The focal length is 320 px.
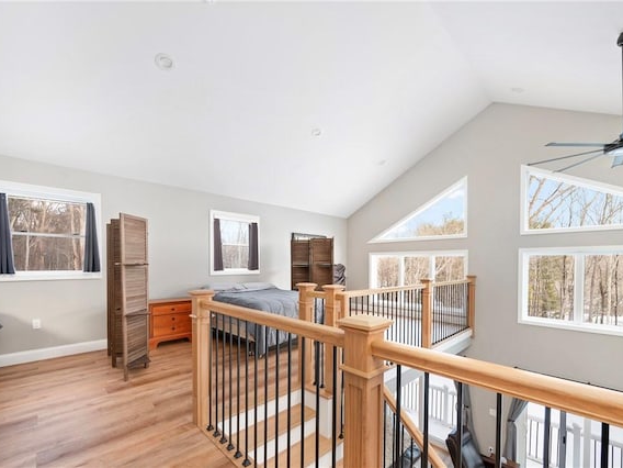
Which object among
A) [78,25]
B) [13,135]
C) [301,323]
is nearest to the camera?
[301,323]

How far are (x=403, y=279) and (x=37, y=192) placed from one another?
634 centimetres

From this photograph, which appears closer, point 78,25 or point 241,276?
point 78,25

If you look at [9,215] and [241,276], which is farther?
[241,276]

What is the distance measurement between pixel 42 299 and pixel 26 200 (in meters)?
1.24

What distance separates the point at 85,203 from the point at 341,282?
4934 mm

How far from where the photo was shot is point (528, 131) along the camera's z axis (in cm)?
524

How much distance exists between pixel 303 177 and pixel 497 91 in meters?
3.53

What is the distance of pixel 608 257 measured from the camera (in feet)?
15.0

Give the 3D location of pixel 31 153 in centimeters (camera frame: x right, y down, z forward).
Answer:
(-336, -97, 388)

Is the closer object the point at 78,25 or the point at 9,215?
the point at 78,25

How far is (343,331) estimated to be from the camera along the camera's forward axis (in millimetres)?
1304

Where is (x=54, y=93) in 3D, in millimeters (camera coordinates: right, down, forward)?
(-2585, -1409, 3248)

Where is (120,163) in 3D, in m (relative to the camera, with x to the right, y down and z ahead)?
(-2.59, -0.96, 4.35)

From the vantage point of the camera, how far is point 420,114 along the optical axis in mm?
5220

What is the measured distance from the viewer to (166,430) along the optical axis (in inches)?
94.6

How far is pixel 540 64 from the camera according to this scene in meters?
3.70

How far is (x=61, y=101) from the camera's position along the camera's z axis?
3346mm

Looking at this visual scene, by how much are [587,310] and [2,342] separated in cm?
784

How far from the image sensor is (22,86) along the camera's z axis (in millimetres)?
3116

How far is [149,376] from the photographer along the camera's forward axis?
3417mm

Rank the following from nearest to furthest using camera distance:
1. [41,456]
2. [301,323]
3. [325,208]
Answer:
[301,323] < [41,456] < [325,208]

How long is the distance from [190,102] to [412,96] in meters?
3.15
